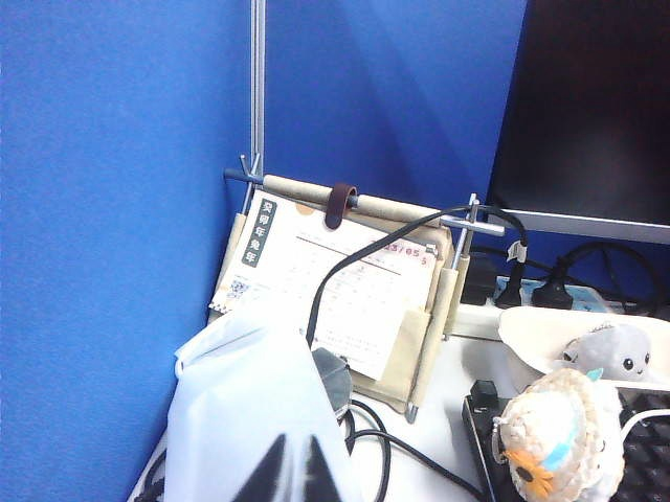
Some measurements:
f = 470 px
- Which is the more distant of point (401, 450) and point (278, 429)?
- Point (401, 450).
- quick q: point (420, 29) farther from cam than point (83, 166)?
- Yes.
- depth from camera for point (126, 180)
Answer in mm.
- Approx. 251mm.
